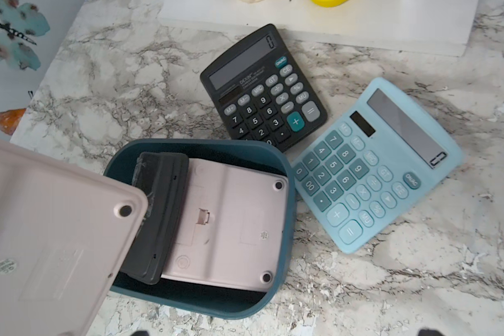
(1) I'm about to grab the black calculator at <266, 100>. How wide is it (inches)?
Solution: 4.6 in
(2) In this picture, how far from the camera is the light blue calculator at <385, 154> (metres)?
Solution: 0.292 m
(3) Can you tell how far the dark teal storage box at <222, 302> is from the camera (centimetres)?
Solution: 26.8 cm
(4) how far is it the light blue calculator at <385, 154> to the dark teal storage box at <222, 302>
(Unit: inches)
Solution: 8.5 in
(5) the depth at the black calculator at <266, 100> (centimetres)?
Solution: 35.2 cm
